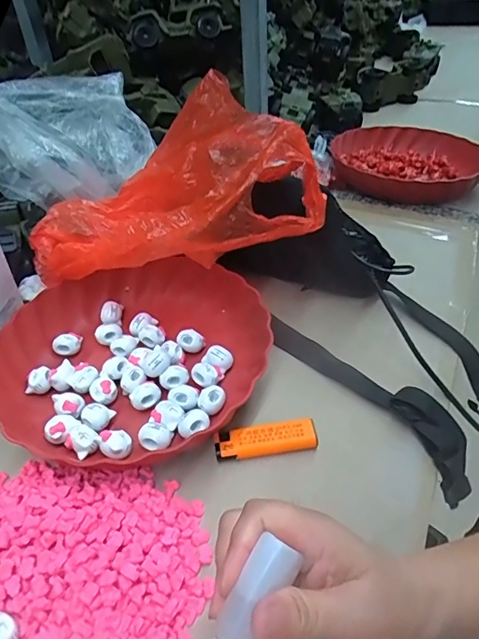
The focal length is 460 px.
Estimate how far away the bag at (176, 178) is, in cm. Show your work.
Edges: (29, 238), (309, 145)
Physical size ≈ 28.6 cm
Size in pixels = sqrt((309 - 29)^2 + (238 - 145)^2) = 295 px
Depth = focal length * physical size / size in pixels = 460 * 28.6 / 295 = 44.6 cm
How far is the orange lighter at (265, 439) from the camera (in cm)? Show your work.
Edges: (215, 447), (315, 432)
Physical size ≈ 8.1 cm
Size in pixels = sqrt((315 - 215)^2 + (447 - 432)^2) = 101 px
Depth = focal length * physical size / size in pixels = 460 * 8.1 / 101 = 36.9 cm
